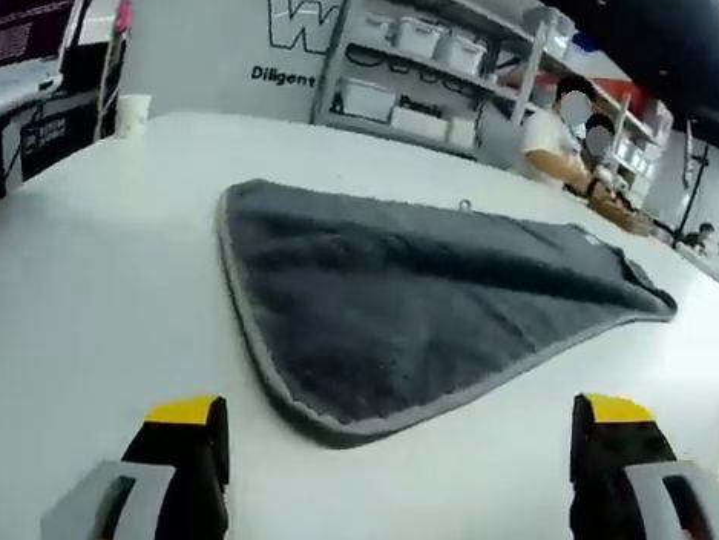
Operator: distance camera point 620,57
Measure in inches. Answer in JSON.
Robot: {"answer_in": 99.9}
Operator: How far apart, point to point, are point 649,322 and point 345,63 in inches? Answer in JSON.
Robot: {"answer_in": 107.2}
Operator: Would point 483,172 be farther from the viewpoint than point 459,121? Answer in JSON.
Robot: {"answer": false}
